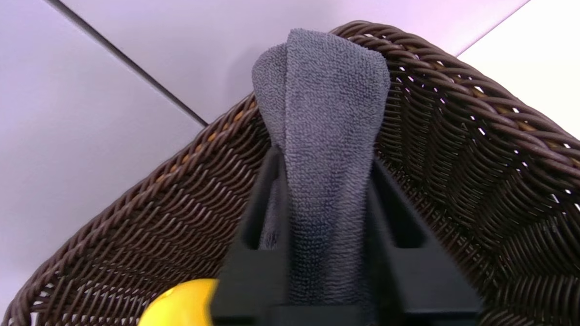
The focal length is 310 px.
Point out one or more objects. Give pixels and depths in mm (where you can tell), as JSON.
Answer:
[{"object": "folded grey cloth", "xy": [325, 134]}, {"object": "yellow toy", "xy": [180, 313], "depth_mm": 121}]

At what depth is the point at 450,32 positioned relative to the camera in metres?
0.242

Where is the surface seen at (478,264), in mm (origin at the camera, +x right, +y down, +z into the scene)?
(115, 62, 186)

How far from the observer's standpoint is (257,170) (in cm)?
21.8

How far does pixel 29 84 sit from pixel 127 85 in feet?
0.125

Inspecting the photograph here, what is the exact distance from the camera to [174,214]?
21.2 centimetres

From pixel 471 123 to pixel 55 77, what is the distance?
0.624ft

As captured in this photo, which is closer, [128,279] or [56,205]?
[56,205]

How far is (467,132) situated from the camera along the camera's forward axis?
0.149 m

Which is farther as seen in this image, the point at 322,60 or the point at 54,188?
the point at 54,188

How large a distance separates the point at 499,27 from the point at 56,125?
1.094 ft

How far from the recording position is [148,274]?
9.38 inches

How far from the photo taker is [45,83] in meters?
0.140

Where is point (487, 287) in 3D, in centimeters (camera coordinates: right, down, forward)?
(11.7, 7.4, 18.0)

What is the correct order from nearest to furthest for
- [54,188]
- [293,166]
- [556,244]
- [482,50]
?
[293,166] < [556,244] < [54,188] < [482,50]

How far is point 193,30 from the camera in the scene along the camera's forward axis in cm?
15.2

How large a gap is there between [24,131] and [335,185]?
15.1 cm

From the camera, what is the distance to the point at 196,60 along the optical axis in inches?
6.44
